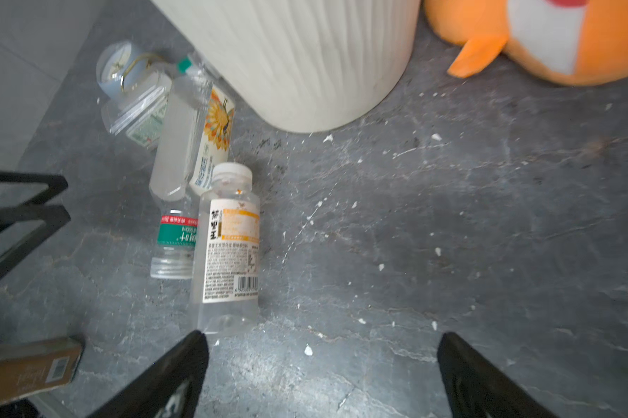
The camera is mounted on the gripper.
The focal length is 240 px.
Euclidean distance to the orange plush fish located at <580, 40> from fingertips: 9 inches
claw tip to the white-capped bottle located at <224, 284> distance: 5 inches
the white-yellow label located at <231, 261> offset left or right: left 3 inches
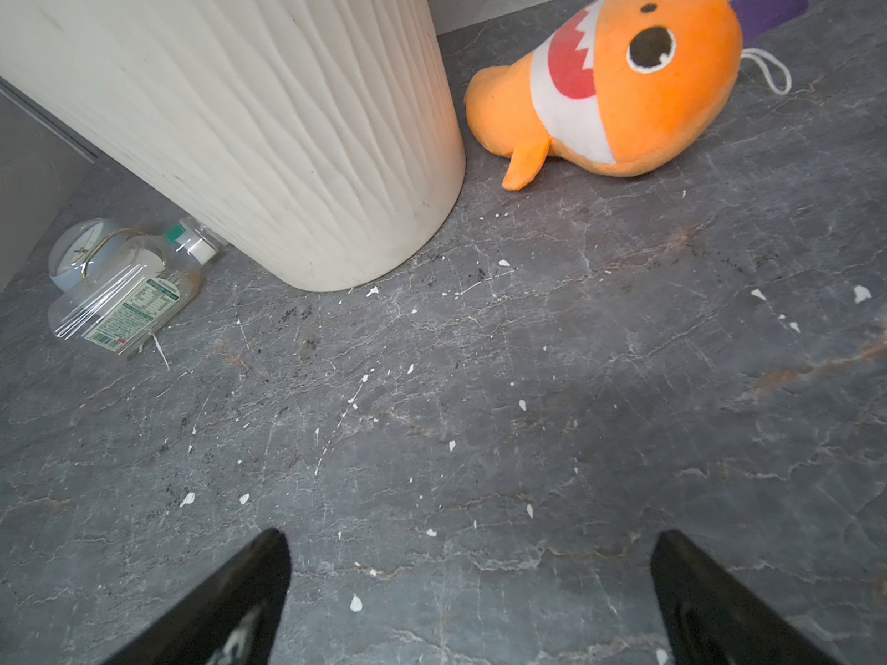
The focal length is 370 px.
Euclidean distance to the white-yellow label located at <150, 301> from fingertips: 16 inches
claw tip to the orange plush fish located at <616, 93> distance: 9 inches
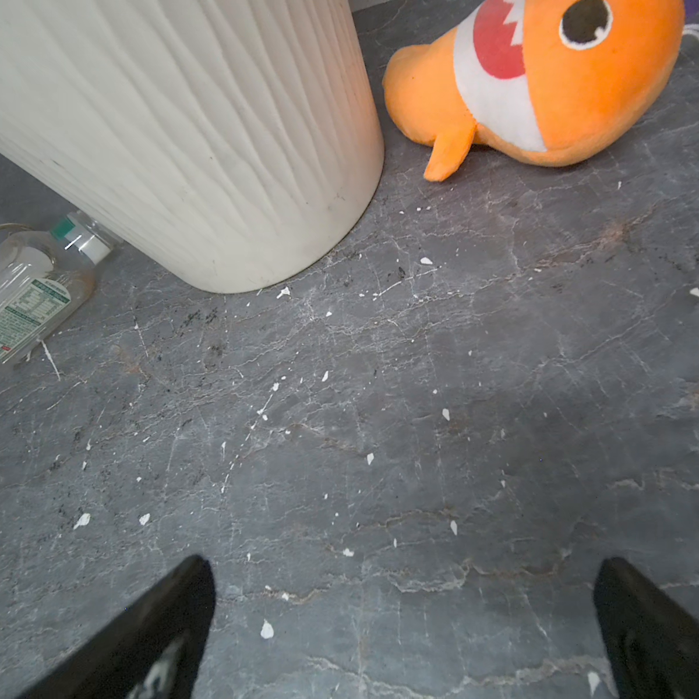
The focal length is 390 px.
Euclidean distance to the white-yellow label located at <36, 304> from fingertips: 16 inches
claw tip to the orange plush fish located at <542, 78> distance: 9 inches
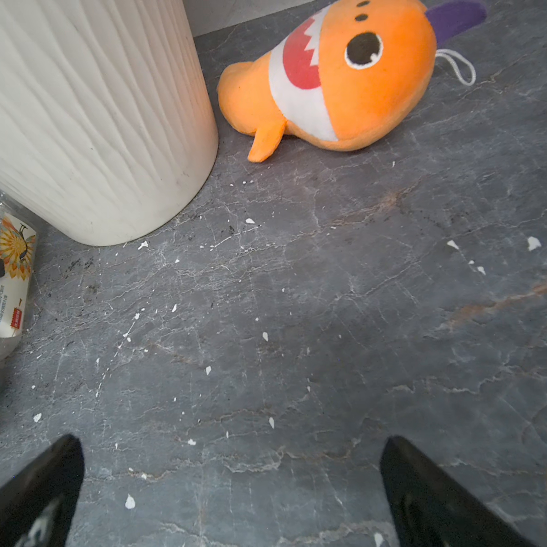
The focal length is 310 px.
Euclidean distance to the orange plush fish located at <333, 88> from fingertips: 9 inches
